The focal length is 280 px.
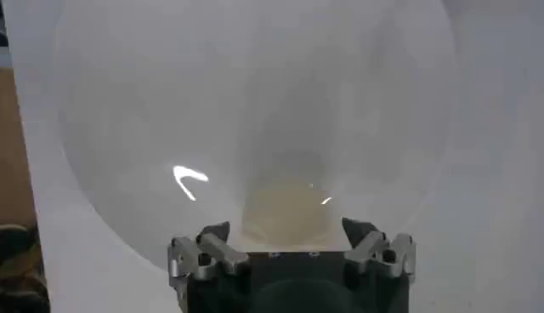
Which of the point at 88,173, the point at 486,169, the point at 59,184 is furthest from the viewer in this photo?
the point at 486,169

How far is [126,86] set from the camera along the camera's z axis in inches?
8.43

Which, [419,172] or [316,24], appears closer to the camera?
[316,24]

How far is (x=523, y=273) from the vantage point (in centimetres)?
30.1

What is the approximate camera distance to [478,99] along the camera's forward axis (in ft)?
0.82

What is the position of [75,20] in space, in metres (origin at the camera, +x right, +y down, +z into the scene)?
(-0.137, -0.096, 0.189)

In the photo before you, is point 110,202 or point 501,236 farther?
point 501,236

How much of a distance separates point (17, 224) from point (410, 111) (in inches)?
52.51

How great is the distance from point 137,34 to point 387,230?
0.27 metres

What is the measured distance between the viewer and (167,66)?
21.7cm

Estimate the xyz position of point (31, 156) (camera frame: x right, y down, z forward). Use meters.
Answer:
(-0.207, -0.004, 0.233)

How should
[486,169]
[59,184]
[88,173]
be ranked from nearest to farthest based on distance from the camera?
1. [88,173]
2. [59,184]
3. [486,169]

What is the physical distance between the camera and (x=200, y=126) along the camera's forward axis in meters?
0.23

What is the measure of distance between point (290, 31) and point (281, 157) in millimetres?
103

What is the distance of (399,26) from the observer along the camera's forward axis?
0.22 meters

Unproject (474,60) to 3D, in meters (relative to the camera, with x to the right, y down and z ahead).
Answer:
(0.177, -0.088, 0.242)

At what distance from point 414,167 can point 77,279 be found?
33.2 cm

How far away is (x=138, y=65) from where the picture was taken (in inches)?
8.35

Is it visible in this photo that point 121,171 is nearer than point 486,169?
Yes

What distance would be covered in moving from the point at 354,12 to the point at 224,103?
125 mm

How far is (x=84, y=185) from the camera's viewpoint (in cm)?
21.7

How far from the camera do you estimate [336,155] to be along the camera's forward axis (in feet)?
0.82

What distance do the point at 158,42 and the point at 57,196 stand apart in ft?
0.54
